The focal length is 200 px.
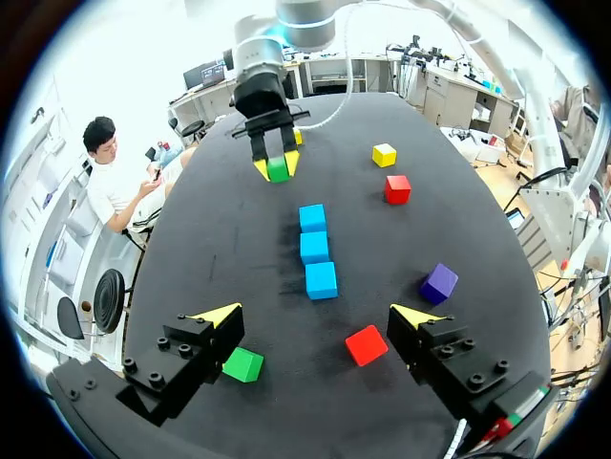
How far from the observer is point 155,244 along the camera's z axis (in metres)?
0.30

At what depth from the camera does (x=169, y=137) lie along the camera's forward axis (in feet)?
5.54

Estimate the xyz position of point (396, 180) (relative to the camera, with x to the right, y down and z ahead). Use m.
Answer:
(0.118, -0.077, 0.266)

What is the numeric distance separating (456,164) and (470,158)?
68.58 inches

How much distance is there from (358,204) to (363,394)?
0.810 ft

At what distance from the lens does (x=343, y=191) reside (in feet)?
1.00

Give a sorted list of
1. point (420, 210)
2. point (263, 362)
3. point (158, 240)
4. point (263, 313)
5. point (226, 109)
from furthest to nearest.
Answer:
point (226, 109) > point (158, 240) > point (420, 210) > point (263, 313) > point (263, 362)

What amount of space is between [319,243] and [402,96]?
8.830 ft

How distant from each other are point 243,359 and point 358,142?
416 millimetres

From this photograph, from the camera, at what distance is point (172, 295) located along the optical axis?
0.769 feet

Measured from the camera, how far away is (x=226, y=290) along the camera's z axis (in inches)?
9.20

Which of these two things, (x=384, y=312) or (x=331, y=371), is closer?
(x=331, y=371)

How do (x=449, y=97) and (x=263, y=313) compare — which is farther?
(x=449, y=97)

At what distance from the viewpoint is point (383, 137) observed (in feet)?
1.28

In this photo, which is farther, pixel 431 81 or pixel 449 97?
pixel 431 81

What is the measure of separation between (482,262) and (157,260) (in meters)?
0.52

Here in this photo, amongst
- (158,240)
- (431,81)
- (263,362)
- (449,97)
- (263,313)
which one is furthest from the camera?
(431,81)

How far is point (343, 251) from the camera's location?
0.25m

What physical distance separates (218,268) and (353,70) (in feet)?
9.52

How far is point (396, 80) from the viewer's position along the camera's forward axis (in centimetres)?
186.3

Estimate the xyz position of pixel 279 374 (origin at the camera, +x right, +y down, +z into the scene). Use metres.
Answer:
(-0.037, 0.147, 0.171)

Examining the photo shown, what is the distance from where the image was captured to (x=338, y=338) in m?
0.19

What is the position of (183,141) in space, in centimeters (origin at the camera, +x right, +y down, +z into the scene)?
(-178.7, -126.7, 210.1)
